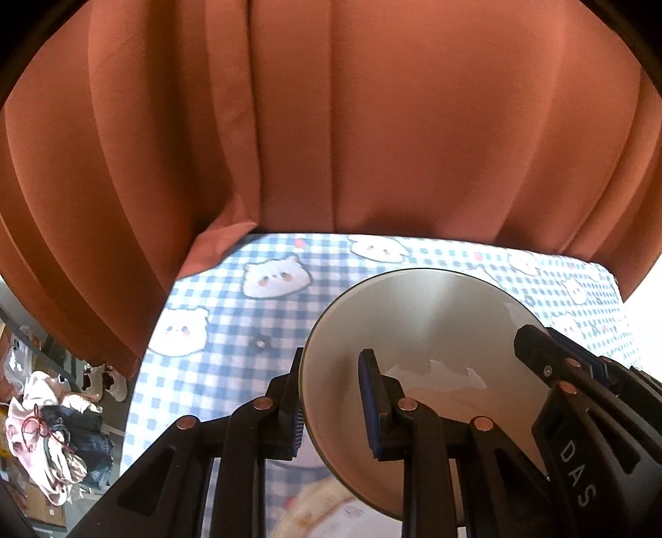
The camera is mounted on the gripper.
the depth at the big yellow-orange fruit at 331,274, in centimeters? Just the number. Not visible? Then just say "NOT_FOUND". NOT_FOUND
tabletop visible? yep
